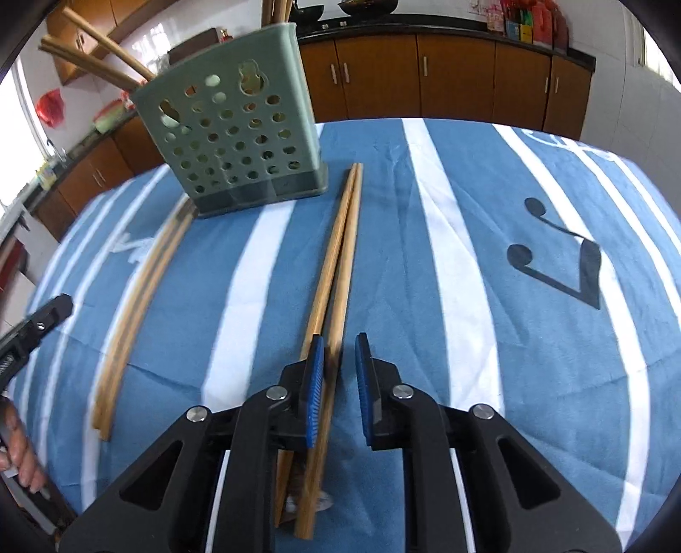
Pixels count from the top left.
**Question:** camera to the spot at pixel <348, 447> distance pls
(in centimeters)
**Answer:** 10.0 centimeters

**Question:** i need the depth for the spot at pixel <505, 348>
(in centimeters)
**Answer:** 11.3 centimeters

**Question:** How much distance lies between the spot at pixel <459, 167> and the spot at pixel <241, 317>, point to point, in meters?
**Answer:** 0.220 meters

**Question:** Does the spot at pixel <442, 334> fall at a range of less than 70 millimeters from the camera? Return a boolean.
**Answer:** false

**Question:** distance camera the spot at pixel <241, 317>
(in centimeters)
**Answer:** 15.1 centimeters

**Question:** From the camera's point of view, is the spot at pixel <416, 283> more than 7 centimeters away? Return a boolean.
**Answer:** true

